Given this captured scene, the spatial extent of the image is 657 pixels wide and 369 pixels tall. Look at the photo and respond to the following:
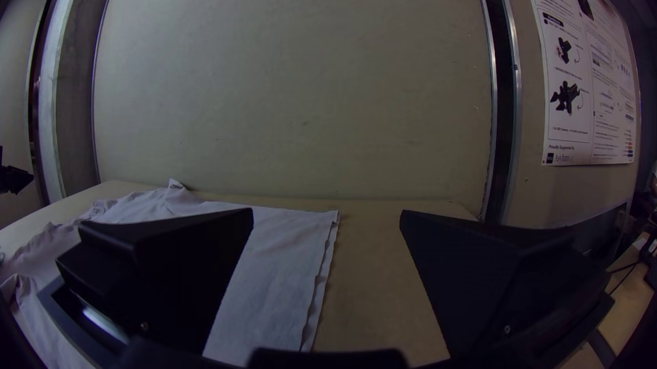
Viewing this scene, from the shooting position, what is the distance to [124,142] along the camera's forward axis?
2.105ft

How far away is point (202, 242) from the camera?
6.5cm

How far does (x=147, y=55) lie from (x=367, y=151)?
2.591 ft

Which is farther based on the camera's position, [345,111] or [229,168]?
[229,168]

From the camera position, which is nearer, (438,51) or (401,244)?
(401,244)

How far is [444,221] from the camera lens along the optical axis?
0.243 feet

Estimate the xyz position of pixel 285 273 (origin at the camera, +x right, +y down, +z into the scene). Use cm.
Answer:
(-5.6, 16.0, 28.6)

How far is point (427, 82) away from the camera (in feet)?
1.69

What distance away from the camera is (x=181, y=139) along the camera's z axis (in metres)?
0.61

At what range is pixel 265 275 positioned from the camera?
0.912ft

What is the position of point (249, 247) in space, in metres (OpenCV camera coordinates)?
(-0.125, 0.147, 0.343)

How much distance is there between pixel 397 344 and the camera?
16.6 cm

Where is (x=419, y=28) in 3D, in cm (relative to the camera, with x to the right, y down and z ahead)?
(22.9, -31.9, 49.2)

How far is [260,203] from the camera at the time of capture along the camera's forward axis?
1.750 ft

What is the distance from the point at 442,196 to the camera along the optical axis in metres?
0.55

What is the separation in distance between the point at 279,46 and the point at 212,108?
9.82 inches

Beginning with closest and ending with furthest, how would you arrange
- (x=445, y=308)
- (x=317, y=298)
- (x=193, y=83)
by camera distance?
(x=445, y=308) → (x=317, y=298) → (x=193, y=83)

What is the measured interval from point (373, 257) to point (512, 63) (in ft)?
2.02

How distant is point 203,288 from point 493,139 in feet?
2.17

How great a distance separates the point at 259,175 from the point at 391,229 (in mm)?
364

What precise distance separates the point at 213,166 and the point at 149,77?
0.40 m

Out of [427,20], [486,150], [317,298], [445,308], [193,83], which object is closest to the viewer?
[445,308]

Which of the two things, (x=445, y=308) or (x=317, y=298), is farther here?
(x=317, y=298)
